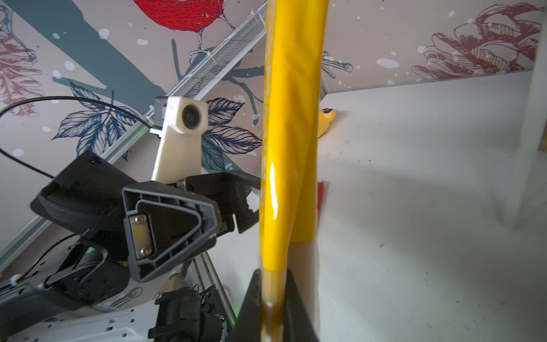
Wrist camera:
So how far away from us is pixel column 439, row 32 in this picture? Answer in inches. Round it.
approximately 18 inches
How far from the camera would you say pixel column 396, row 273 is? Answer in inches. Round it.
approximately 12 inches
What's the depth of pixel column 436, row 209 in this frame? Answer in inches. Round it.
approximately 13 inches
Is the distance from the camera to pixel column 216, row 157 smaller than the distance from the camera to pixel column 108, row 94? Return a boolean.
false
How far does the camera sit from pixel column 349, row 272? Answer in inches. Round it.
approximately 13 inches
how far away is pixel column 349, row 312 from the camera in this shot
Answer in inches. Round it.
approximately 12 inches
